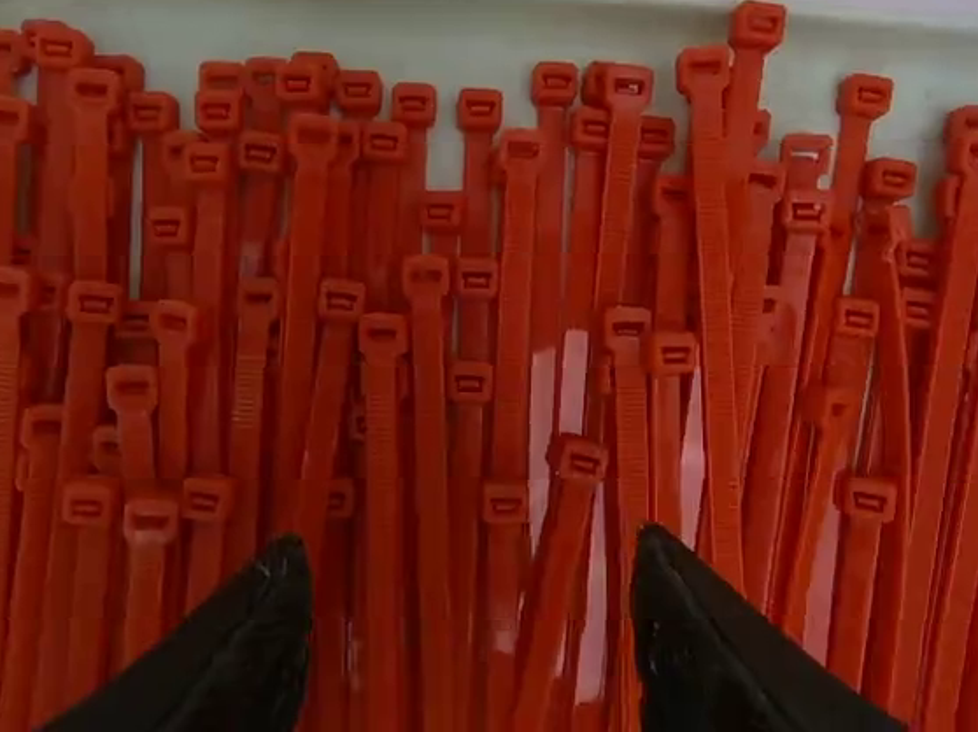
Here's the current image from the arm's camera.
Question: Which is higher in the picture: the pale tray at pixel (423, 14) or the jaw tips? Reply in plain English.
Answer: In the picture, the pale tray at pixel (423, 14) appears higher than the jaw tips.

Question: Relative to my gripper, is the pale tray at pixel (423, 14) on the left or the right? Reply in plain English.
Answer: In the photo, the pale tray at pixel (423, 14) is found to the left of the gripper.

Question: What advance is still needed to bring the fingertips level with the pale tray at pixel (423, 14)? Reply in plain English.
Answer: The approach depth from the fingertips to the pale tray at pixel (423, 14) is about 87 millimetres.

